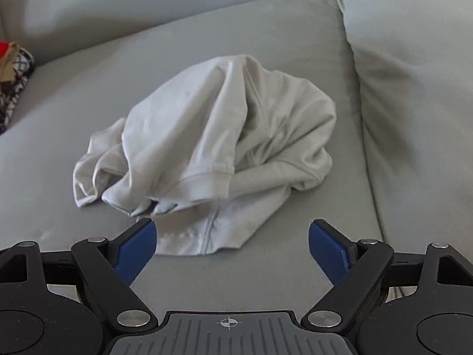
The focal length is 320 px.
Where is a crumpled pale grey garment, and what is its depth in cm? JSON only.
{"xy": [213, 146], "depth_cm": 25.7}
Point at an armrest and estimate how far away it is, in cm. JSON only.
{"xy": [451, 60], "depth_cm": 26.9}
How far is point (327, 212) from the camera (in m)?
0.264
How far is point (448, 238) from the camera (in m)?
0.210
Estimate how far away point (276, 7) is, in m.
0.493
